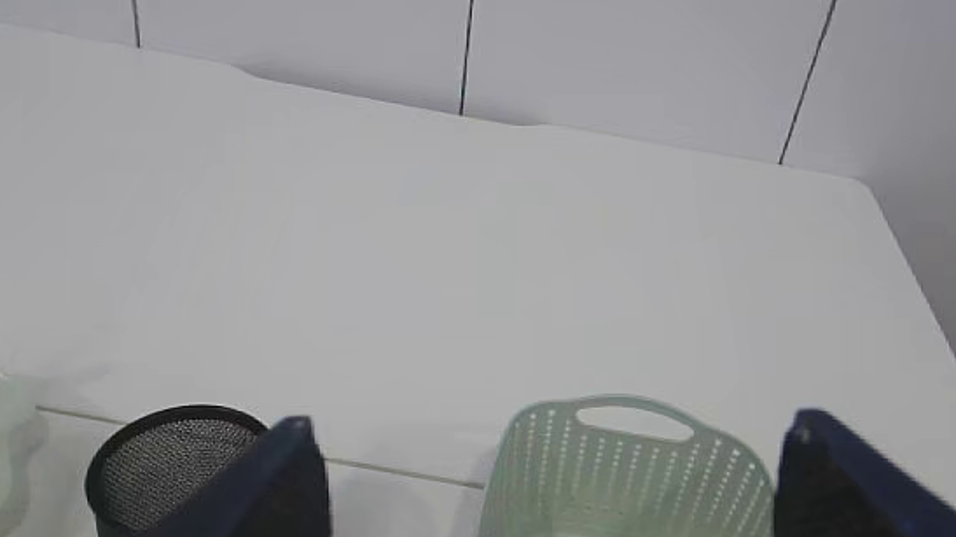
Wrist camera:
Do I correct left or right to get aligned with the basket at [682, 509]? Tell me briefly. To line up with the basket at [682, 509], the gripper must shift right.
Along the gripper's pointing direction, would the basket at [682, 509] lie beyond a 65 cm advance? no
